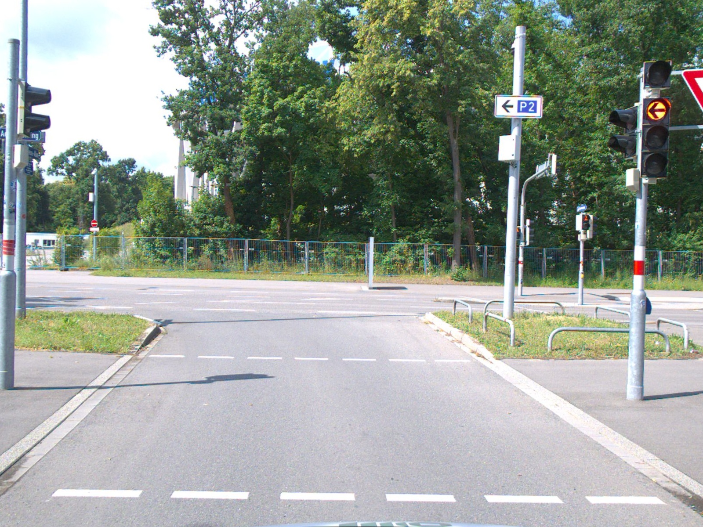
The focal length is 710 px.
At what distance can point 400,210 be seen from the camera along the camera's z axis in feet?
156

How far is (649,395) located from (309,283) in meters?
28.8

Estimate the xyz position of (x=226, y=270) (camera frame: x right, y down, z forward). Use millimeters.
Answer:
(-7266, 370, 41299)

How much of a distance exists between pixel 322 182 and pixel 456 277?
32.0ft

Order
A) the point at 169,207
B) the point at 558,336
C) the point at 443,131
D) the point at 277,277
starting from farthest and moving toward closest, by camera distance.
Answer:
the point at 169,207
the point at 277,277
the point at 443,131
the point at 558,336

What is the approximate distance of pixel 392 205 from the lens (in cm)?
4338

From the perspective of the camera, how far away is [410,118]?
42.5m

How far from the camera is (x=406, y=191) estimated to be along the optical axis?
144ft

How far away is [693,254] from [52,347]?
41008 millimetres

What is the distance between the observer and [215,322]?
14809 millimetres

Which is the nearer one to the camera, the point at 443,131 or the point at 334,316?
the point at 334,316

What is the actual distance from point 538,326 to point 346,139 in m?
29.7

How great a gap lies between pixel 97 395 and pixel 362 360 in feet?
13.2

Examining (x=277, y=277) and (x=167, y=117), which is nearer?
(x=277, y=277)

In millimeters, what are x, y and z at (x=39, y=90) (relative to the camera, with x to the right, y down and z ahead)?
(-3184, -1689, 7262)

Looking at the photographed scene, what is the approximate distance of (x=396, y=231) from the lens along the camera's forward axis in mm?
43868

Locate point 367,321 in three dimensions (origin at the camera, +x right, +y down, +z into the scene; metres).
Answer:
(0.34, 1.21, 15.52)

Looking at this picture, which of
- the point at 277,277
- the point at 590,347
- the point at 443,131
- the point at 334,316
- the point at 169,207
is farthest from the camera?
the point at 169,207

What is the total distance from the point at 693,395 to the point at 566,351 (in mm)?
2904

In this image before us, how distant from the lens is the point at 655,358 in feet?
34.6

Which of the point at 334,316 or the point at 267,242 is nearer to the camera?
the point at 334,316

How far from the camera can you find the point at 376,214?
144 ft

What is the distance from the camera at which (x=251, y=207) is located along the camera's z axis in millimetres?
45391
